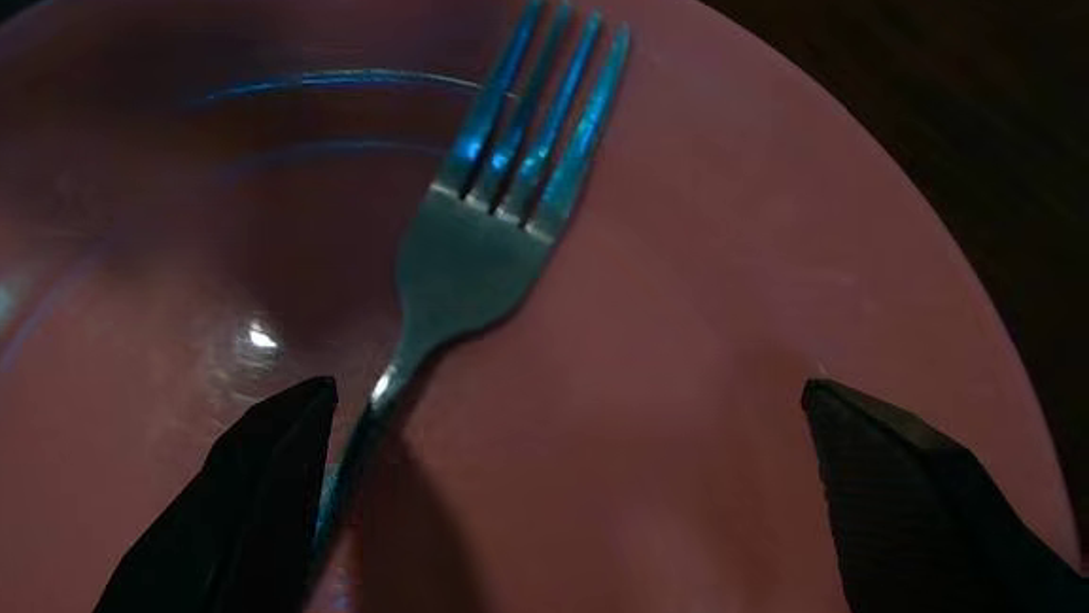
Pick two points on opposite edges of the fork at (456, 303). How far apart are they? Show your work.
Physical size ≈ 1.8 cm
Edges: (396, 271), (494, 324)
Apparent size = sqrt((494 - 396)^2 + (324 - 271)^2) = 111 px
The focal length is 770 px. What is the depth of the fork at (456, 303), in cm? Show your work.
Distance = focal length * physical size / apparent size = 770 * 1.8 / 111 = 12.5 cm
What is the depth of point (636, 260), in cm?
13.0
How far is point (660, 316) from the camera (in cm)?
12.7
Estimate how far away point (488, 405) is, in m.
0.122
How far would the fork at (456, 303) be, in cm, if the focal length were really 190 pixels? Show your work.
Distance = focal length * physical size / apparent size = 190 * 1.8 / 111 = 3.1 cm
